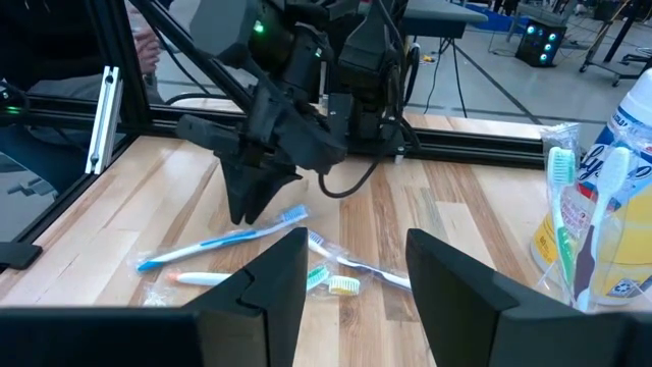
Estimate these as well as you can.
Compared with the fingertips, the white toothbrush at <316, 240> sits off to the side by 0.021 m to the left.
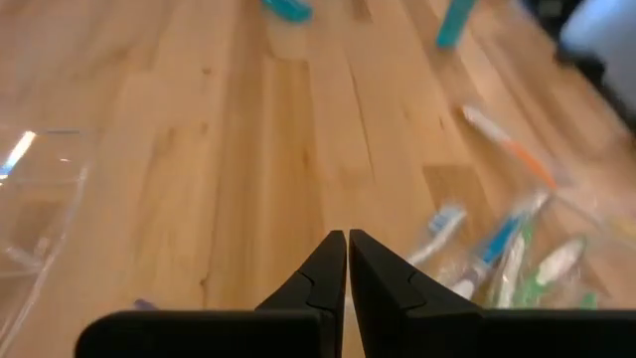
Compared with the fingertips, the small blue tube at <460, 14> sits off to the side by 0.142 m to the right.
